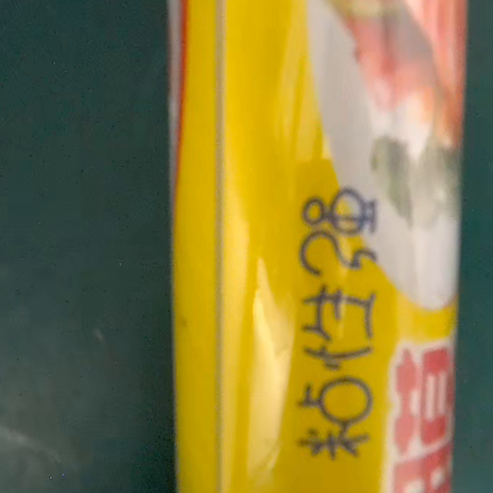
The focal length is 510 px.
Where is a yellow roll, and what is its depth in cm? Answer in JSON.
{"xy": [272, 250], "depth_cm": 6.1}
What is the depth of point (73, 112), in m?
0.087
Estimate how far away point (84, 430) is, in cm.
9.4
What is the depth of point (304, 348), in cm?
6.2
